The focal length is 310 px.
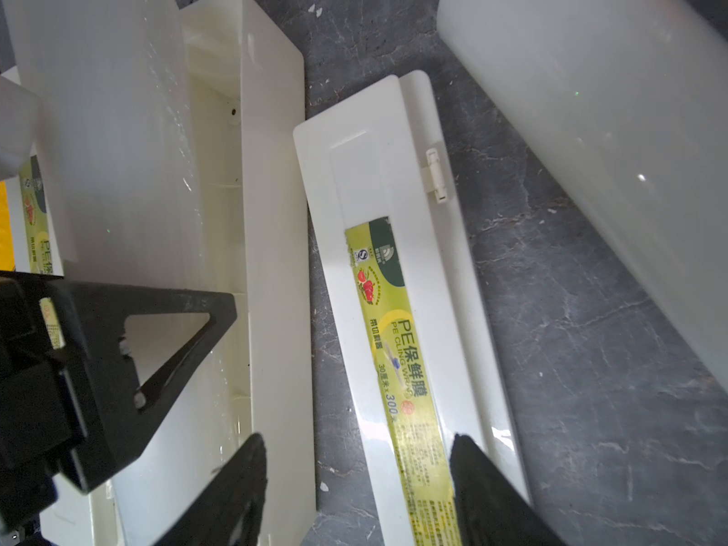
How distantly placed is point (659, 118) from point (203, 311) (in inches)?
8.13

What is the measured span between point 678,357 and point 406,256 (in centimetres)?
14.8

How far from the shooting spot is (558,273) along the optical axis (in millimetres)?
174

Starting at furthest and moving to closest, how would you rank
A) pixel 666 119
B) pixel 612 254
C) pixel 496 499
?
pixel 612 254 > pixel 666 119 > pixel 496 499

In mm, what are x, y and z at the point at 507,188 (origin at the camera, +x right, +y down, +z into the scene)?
(87, -47, 183)

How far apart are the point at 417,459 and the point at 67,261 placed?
0.20 meters

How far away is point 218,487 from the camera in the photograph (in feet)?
0.22

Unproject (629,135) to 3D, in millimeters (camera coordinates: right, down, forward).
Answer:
(103, -50, 117)

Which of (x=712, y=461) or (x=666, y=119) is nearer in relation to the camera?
(x=666, y=119)

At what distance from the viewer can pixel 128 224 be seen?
14.4 centimetres

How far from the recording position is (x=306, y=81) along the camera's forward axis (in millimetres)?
233

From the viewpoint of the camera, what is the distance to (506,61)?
13.9 centimetres

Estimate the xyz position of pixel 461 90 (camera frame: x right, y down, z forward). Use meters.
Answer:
(0.061, -0.106, 0.190)

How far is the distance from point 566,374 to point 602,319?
3.5cm

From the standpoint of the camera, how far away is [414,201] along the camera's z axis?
0.17m

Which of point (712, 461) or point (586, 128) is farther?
point (712, 461)

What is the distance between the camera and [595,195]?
13.3cm

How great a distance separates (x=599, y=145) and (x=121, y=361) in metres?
0.21

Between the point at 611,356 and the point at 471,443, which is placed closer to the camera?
the point at 471,443

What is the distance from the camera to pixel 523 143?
0.18 meters

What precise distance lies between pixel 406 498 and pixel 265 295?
0.14 m

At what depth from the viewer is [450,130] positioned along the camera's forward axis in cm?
19.4

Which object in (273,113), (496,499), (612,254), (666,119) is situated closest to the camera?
(496,499)
